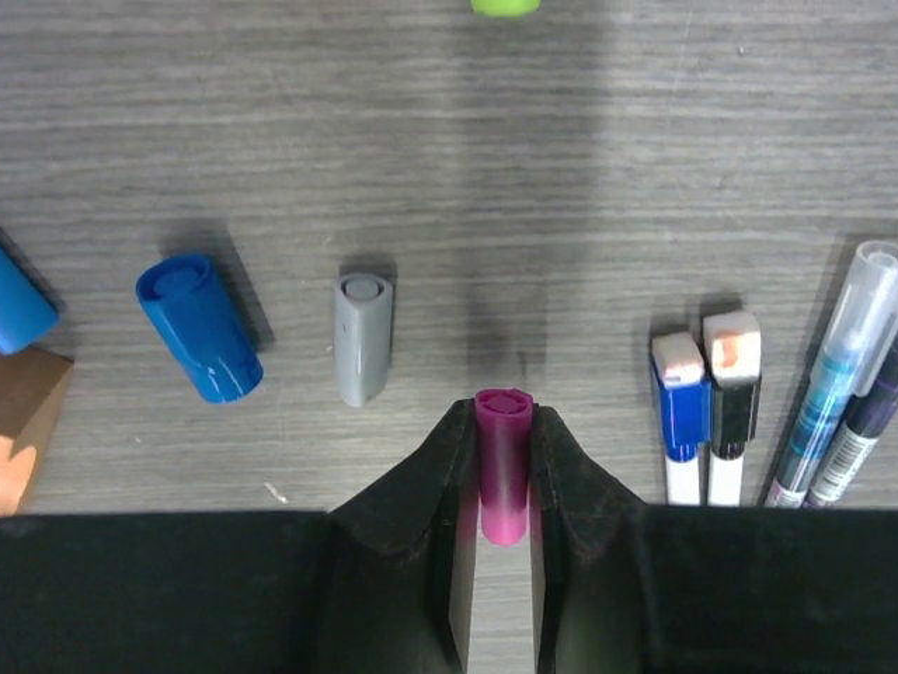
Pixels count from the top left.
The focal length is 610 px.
Pick whichever of the magenta cap at (500,403) and the blue cap at (185,305) is closer to the fingertips.
I'd say the magenta cap.
left or right of the gripper, the pen at (888,270)?
I'm going with right.
Where along the depth axis is the pen at (888,270), counting from the camera, in cm?
It's 13 centimeters away.
